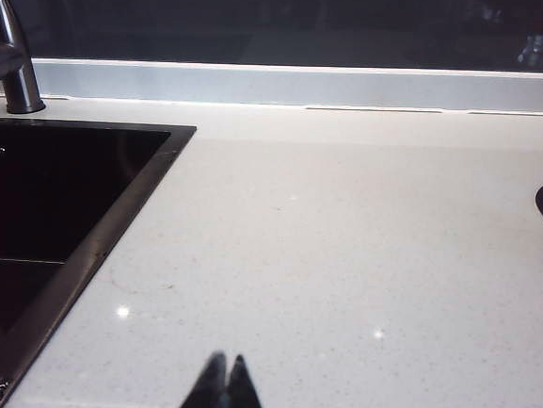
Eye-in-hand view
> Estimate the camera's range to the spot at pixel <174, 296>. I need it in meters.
Depth: 0.267 meters.
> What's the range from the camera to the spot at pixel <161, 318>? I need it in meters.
Its depth is about 0.251 meters.
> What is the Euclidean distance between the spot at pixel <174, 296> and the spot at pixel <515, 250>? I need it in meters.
Around 0.245 meters, point to point.
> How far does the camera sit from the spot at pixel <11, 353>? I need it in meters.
It's roughly 0.216 meters from the lens.
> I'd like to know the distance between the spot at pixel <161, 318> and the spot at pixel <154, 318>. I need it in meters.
approx 0.004 meters
